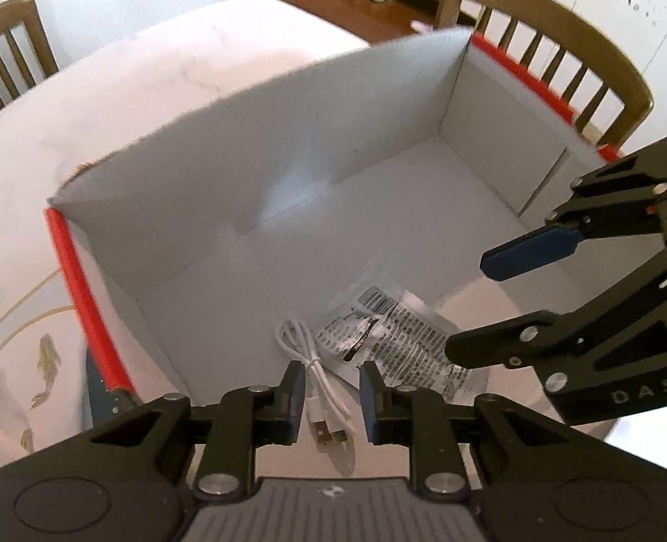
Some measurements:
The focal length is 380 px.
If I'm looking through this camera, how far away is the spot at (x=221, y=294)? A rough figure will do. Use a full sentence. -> The spot at (x=221, y=294) appears at a camera distance of 23 cm.
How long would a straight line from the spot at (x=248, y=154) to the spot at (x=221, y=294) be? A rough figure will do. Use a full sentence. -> The segment joining the spot at (x=248, y=154) and the spot at (x=221, y=294) has a length of 9 cm.
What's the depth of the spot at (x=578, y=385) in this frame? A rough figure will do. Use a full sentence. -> The distance from the camera to the spot at (x=578, y=385) is 9 cm.
